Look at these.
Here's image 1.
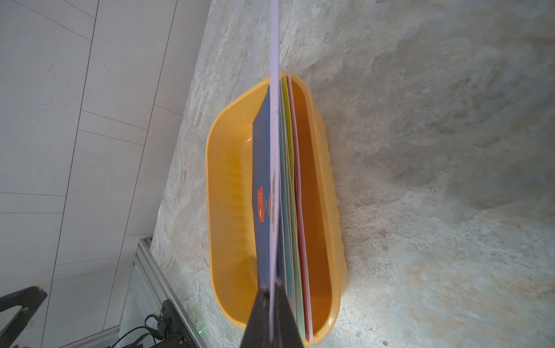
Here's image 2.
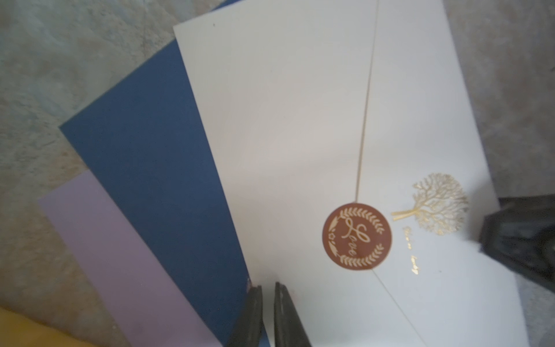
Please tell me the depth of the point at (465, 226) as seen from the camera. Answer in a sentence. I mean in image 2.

The depth of the point at (465, 226) is 0.09 metres.

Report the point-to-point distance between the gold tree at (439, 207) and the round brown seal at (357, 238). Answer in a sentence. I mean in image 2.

The round brown seal at (357, 238) lies at a distance from the gold tree at (439, 207) of about 0.04 metres.

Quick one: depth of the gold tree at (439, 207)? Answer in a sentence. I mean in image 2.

From the lens, the gold tree at (439, 207) is about 0.09 metres away.

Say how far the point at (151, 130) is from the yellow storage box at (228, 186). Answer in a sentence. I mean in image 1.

As the crow flies, the point at (151, 130) to the yellow storage box at (228, 186) is 0.34 metres.

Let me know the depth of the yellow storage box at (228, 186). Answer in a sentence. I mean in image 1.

The photo places the yellow storage box at (228, 186) at a depth of 0.31 metres.

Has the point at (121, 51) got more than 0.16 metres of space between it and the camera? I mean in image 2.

No

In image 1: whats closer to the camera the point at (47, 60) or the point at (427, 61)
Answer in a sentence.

In the comparison between the point at (47, 60) and the point at (427, 61), the closer to the camera is the point at (427, 61).

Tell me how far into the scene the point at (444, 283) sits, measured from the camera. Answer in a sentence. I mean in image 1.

The estimated depth of the point at (444, 283) from the camera is 0.16 metres.

